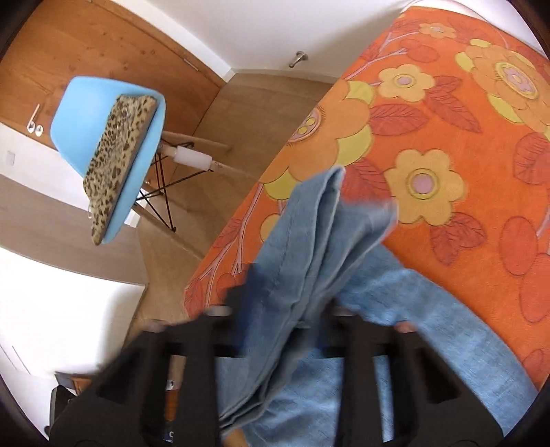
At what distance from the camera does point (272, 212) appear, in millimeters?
~201 mm
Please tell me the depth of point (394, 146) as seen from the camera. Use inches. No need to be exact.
~6 in
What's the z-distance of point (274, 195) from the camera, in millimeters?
~205 mm
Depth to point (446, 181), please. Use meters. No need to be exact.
~0.12 m
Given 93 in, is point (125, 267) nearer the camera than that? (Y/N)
Y
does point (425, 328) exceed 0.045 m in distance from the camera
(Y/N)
Y
